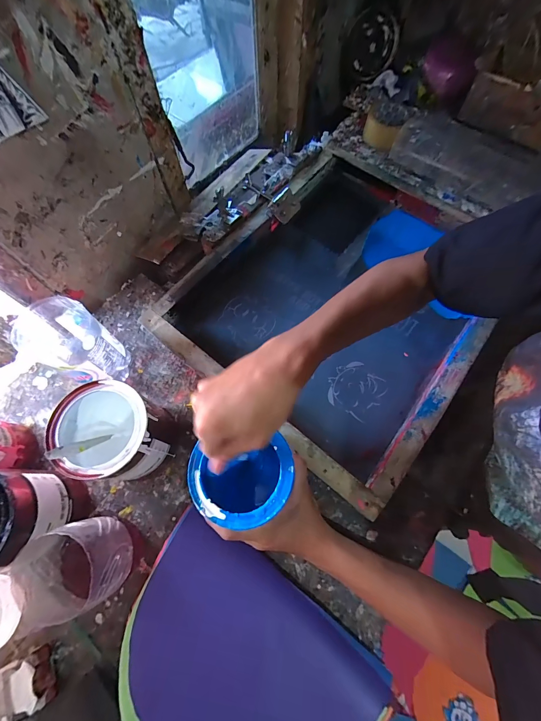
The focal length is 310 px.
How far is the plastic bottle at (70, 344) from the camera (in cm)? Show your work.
Opposite edges: (13, 321), (128, 376)
Real size: about 18.5 cm
Apparent size = sqrt((128 - 13)^2 + (376 - 321)^2) = 127 px
Depth = focal length * real size / apparent size = 310 * 18.5 / 127 = 45.2 cm
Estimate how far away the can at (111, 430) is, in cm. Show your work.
Opposite edges: (45, 430), (177, 430)
Real size: about 17.4 cm
Apparent size = 177 - 45 = 132 px
Depth = focal length * real size / apparent size = 310 * 17.4 / 132 = 40.9 cm
